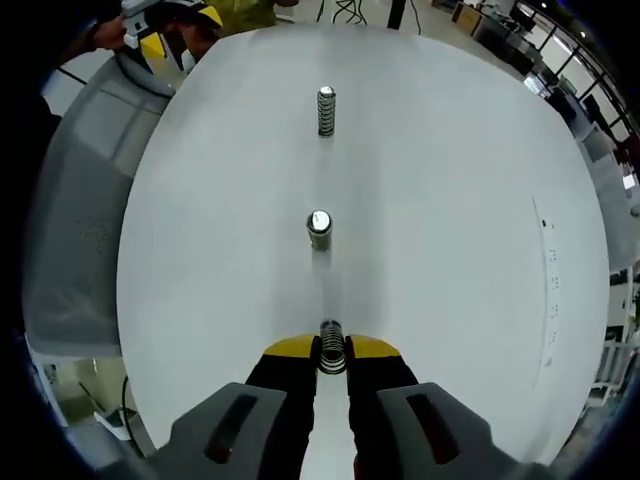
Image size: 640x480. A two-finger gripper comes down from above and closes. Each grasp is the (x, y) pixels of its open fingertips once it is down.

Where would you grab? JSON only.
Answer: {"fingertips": [[293, 237], [346, 233]]}

